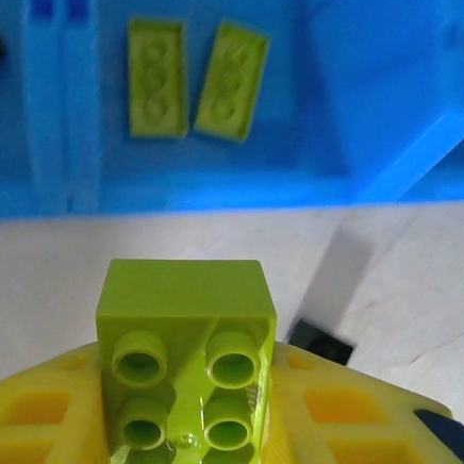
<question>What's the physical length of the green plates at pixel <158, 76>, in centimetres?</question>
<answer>Around 6.6 centimetres, longest side.</answer>
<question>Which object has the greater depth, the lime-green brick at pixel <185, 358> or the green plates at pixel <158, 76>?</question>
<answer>The green plates lies farther out.</answer>
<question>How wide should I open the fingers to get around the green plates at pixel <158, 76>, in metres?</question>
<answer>About 0.033 metres across.</answer>
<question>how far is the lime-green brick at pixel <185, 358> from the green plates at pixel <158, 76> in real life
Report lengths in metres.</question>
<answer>My estimate is 0.188 metres.</answer>
